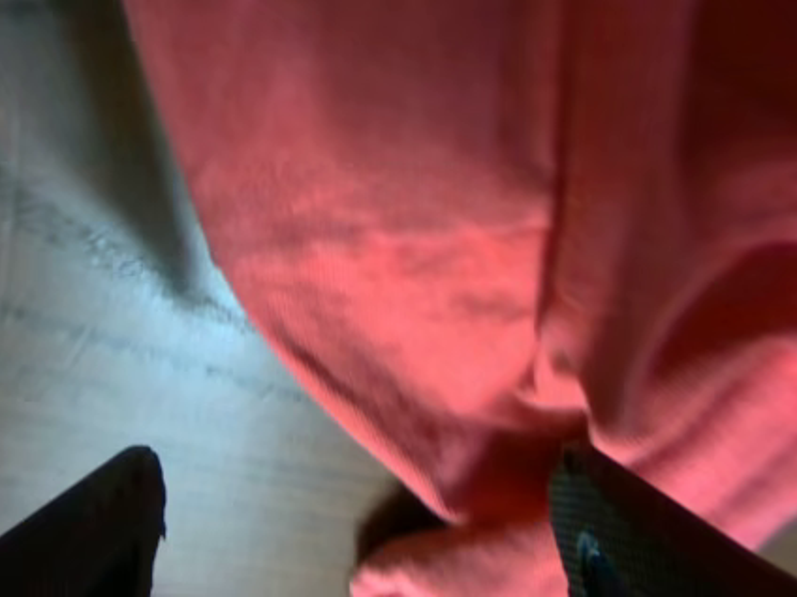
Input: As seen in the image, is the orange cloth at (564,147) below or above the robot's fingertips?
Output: above
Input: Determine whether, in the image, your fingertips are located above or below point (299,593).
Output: above
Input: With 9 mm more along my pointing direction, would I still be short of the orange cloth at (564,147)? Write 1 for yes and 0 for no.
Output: 1
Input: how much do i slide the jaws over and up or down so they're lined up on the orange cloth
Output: right 33 mm; up 46 mm
